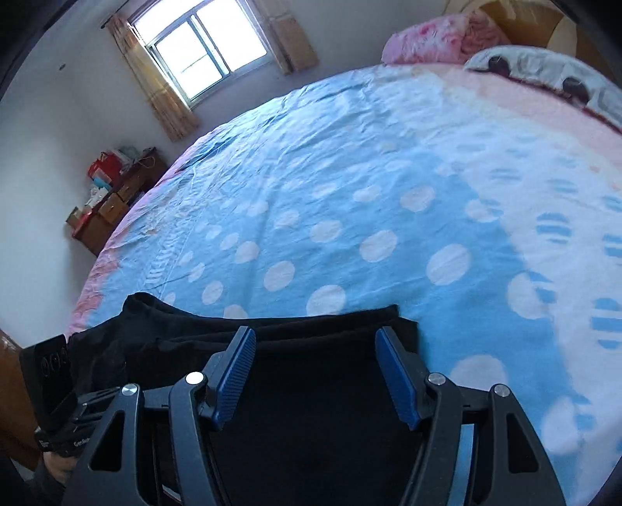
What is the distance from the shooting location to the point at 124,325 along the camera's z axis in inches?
9.81

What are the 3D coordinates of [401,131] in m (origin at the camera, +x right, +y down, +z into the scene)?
(0.130, -0.200, 0.294)

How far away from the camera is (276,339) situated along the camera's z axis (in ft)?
0.50

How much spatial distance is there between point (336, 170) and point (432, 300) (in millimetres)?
214

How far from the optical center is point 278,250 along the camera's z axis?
22.7 centimetres

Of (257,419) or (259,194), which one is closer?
(257,419)

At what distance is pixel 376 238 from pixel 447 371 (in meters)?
0.11

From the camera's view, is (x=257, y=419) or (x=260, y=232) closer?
(x=257, y=419)

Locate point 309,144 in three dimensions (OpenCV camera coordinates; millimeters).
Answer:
(-6, -208, 370)

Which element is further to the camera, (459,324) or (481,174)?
(481,174)

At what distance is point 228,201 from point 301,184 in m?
0.15

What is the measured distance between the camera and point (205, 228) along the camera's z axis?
344 mm

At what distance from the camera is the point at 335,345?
13.4cm

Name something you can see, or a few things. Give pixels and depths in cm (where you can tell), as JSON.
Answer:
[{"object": "window", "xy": [206, 47]}, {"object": "wooden dresser", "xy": [113, 206], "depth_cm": 143.8}]

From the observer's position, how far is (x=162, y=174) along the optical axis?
2.05m

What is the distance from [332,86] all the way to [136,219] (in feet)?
2.85

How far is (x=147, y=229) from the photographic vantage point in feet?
1.69

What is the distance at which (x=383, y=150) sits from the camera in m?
0.27
